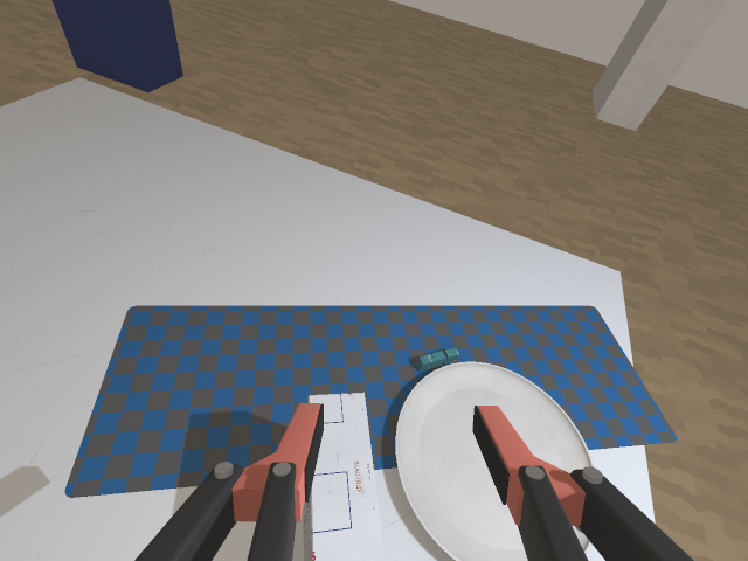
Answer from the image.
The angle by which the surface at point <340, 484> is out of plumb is 90°.
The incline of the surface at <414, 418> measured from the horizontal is 20°.
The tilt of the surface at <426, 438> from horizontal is 0°.
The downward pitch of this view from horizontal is 47°.
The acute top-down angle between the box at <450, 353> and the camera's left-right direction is 21°.
